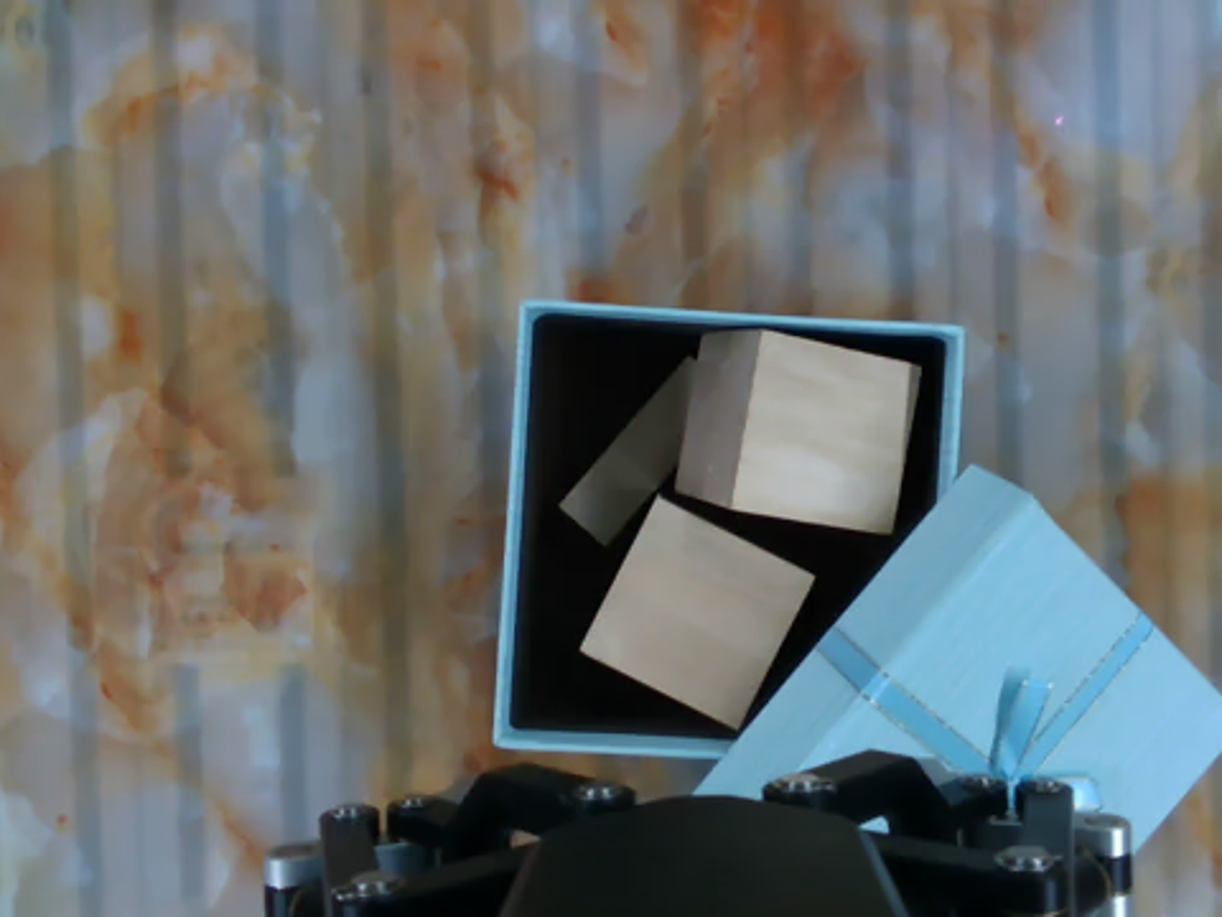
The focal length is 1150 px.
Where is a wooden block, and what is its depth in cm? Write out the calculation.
Location: (688, 627)
Opposite edges: (620, 574), (774, 651)
Span in the image = √((774 − 620)² + (651 − 574)²) = 172 px
True span ≈ 5.7 cm
Distance = focal length × true span ÷ span in the image = 1150 × 5.7 ÷ 172 = 38.1 cm
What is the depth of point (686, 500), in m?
0.42
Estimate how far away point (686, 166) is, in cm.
43.8
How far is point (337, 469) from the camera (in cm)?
44.6
